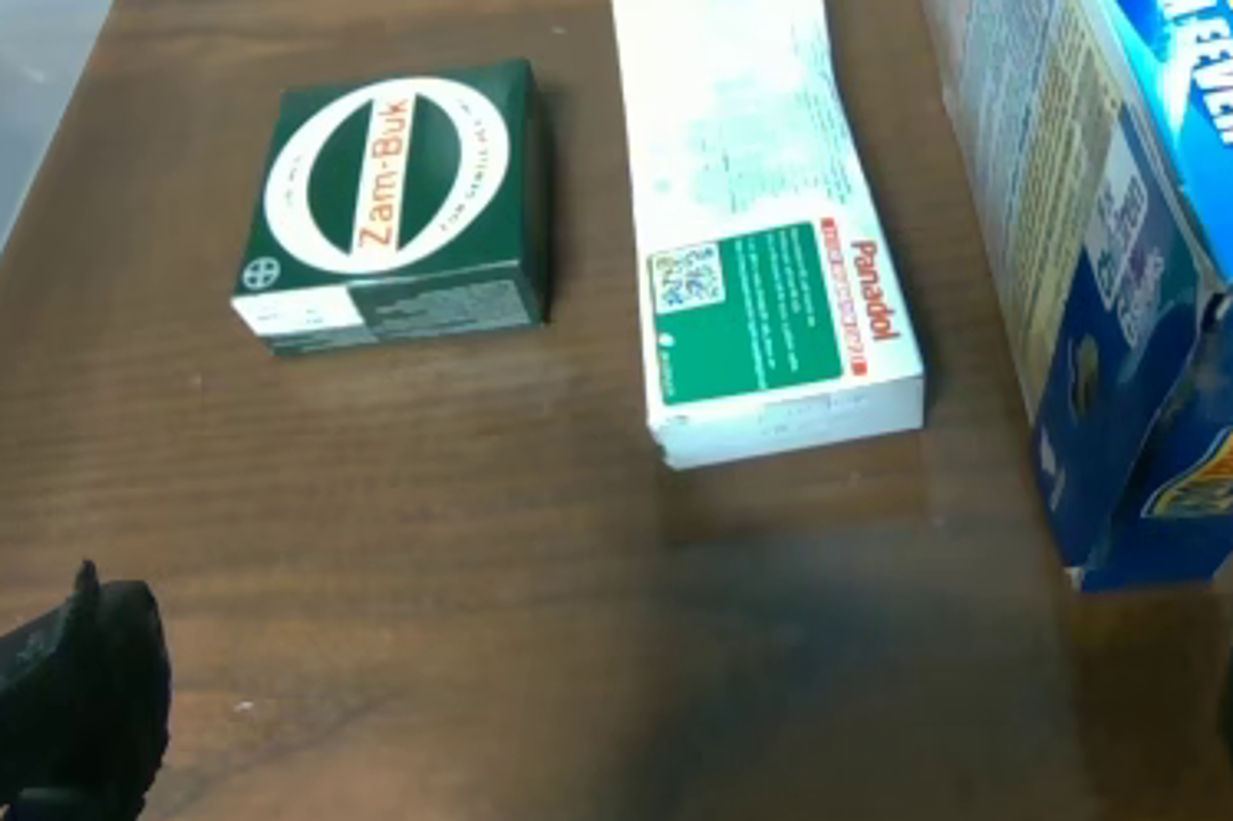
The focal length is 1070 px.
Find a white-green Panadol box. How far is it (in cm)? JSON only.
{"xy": [779, 334], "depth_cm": 20.1}
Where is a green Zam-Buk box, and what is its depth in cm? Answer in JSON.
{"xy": [397, 235], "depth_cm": 22.7}
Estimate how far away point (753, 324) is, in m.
0.20
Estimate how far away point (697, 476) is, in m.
0.21
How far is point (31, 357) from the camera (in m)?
0.25
